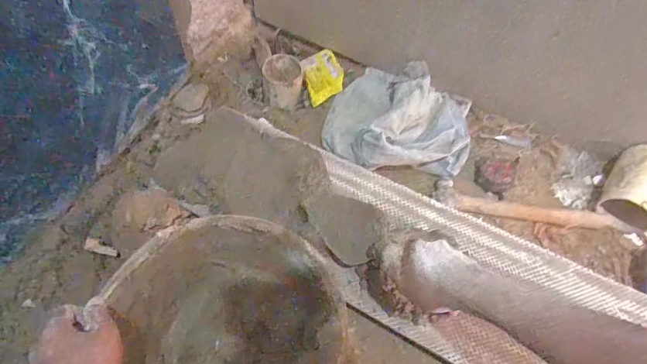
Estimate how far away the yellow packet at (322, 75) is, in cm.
97.4
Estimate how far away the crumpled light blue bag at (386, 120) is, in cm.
85.5
